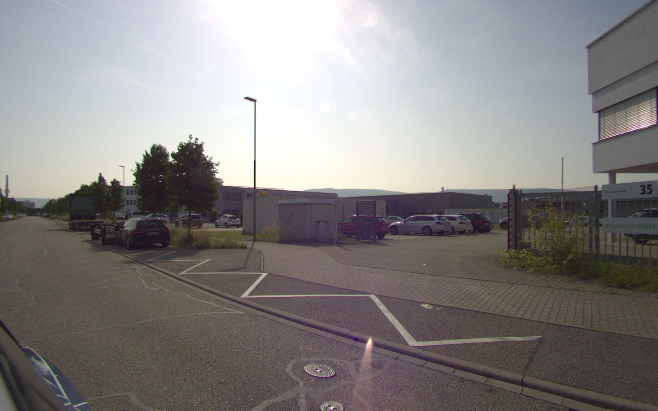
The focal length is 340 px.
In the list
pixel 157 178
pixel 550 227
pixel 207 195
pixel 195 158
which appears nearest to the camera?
pixel 550 227

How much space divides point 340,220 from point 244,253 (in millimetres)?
5121

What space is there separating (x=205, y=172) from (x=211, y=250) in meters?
4.68

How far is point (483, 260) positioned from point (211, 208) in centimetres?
1343

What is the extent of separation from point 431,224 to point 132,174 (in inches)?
812

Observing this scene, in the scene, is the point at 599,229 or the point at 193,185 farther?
the point at 193,185

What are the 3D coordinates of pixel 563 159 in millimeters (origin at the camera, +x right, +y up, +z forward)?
(23258, 4192, 33161)

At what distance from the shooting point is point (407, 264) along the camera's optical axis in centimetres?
1026

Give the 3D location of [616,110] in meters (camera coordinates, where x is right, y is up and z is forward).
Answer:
(13.92, 4.35, 16.29)

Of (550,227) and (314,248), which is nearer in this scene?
(550,227)

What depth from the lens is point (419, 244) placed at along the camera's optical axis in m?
18.1

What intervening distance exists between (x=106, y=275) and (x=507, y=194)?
12.0 m

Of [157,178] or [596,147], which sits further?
[157,178]

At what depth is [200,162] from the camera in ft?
60.3

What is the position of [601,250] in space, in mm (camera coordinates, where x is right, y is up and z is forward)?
(6871, -1108, 8470)

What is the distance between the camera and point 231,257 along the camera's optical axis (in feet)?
43.4

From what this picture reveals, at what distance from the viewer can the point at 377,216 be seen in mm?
18017

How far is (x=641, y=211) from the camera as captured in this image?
25.5ft

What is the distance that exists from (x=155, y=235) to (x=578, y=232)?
16.3m

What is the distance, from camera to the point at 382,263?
10.7 meters

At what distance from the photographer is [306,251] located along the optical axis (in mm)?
14608

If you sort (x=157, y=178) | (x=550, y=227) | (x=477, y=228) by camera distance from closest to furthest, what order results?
(x=550, y=227) → (x=157, y=178) → (x=477, y=228)

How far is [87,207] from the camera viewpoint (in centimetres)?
3958
